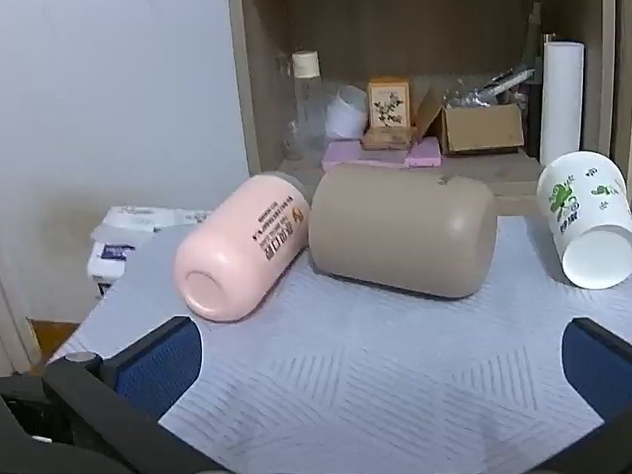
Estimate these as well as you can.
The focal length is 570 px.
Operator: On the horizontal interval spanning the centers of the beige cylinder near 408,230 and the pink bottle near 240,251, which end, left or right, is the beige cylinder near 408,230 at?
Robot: right
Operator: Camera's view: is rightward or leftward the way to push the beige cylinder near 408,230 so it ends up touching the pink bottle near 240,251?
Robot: leftward
